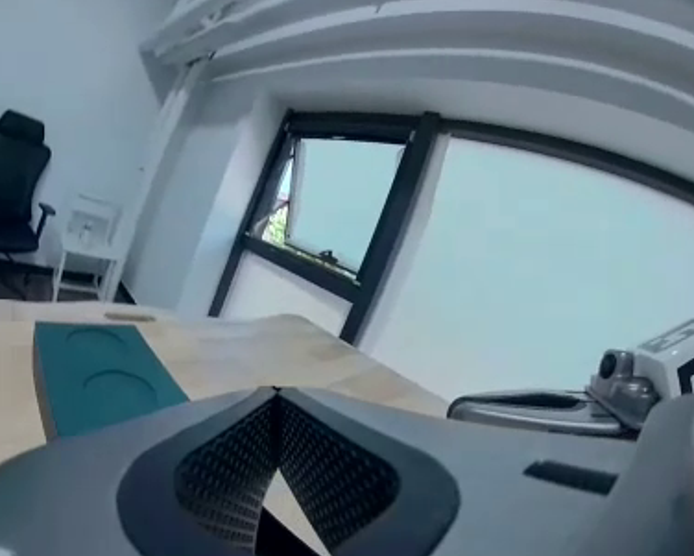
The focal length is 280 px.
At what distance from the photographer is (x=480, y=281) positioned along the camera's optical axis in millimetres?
1176

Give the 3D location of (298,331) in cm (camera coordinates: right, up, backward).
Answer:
(-15.8, -18.0, -91.4)

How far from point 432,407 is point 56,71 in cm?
276.8

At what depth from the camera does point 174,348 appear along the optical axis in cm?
47.5

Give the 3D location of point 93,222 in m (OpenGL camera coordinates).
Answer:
(-1.926, 0.407, -1.557)

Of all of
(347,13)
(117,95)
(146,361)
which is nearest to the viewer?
(146,361)

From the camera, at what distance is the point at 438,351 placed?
1218 millimetres

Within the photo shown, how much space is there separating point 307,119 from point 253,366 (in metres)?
1.554

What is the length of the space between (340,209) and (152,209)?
4.944ft

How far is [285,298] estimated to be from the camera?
157.8 cm

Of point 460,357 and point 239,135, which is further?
point 239,135

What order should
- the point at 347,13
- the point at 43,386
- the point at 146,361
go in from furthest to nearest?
the point at 347,13 > the point at 146,361 > the point at 43,386

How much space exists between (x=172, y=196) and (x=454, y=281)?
186.7 centimetres

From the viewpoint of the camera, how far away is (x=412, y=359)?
1.261 meters

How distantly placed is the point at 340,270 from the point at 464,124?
103.0cm

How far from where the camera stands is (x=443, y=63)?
0.942 m

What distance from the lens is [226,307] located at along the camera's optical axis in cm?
178.3

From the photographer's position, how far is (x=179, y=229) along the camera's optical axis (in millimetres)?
1579

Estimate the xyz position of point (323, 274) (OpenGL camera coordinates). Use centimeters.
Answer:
(-11.5, 1.8, -142.2)

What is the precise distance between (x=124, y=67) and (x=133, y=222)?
1.259m

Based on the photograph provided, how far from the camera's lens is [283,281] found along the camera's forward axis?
1.594 meters

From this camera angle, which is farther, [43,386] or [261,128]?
[261,128]
